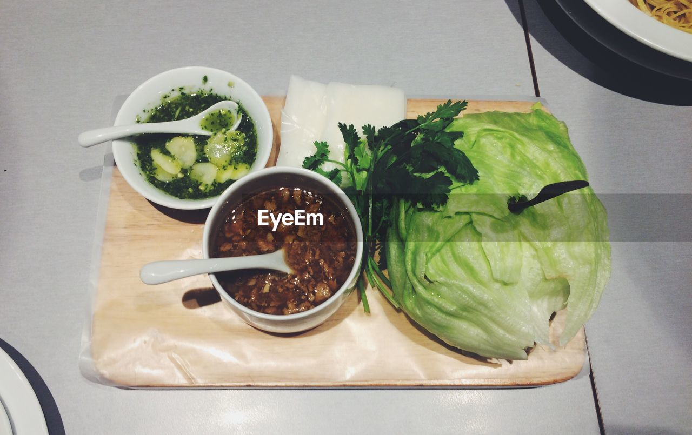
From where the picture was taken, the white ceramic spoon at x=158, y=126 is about 388 mm away.
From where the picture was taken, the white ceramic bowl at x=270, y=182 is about 353 mm away.
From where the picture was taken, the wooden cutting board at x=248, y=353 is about 376 mm away.
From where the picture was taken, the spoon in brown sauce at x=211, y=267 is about 319 mm away.
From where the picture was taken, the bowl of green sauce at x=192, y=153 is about 405 mm away.
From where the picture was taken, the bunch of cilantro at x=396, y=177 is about 351 mm away.
